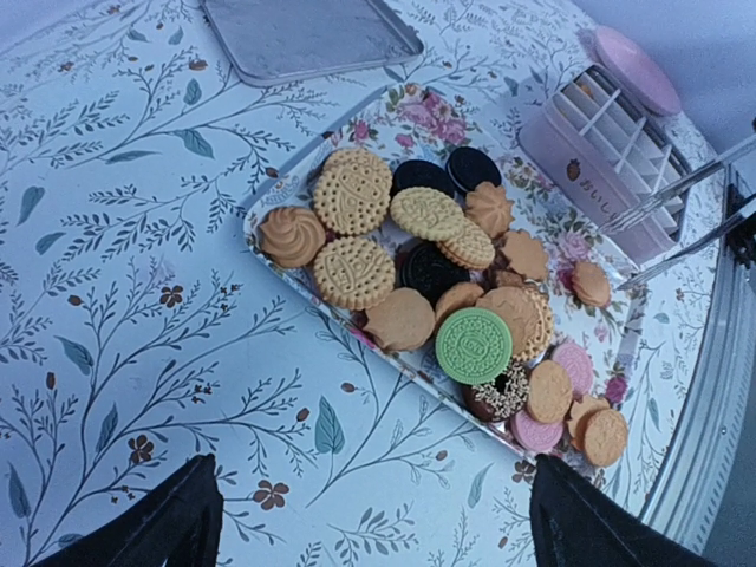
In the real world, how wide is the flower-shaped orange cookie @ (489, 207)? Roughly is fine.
around 4 cm

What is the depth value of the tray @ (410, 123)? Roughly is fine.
around 32 cm

